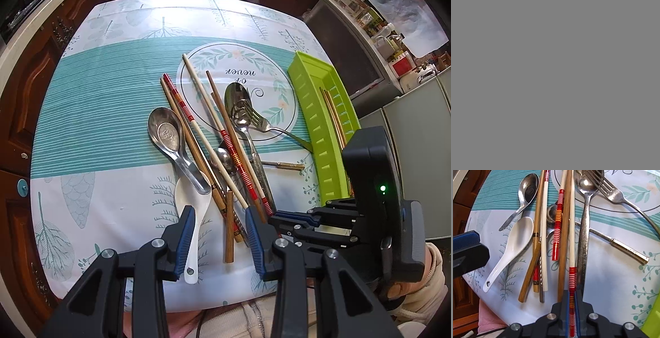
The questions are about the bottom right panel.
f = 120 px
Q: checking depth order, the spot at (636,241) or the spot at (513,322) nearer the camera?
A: the spot at (636,241)
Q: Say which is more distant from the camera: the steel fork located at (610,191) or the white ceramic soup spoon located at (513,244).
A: the white ceramic soup spoon
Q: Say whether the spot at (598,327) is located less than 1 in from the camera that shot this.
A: nope
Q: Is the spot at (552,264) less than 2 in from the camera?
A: nope
